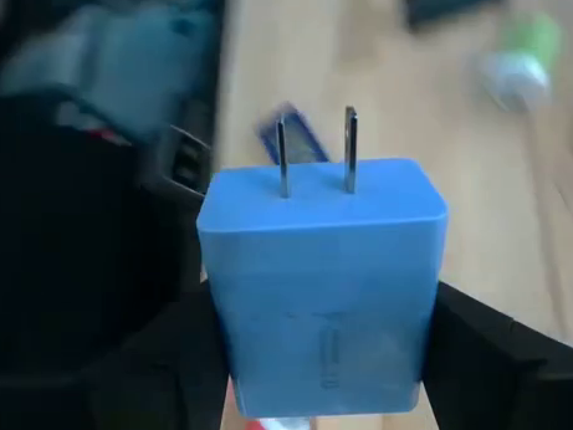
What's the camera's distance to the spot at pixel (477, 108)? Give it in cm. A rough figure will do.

Depth: 25 centimeters.

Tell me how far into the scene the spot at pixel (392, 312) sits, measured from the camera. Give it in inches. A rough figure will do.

Looks like 3 inches.

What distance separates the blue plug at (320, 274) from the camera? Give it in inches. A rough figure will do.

The blue plug at (320, 274) sits about 3 inches away.

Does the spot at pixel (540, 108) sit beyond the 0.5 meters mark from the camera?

no

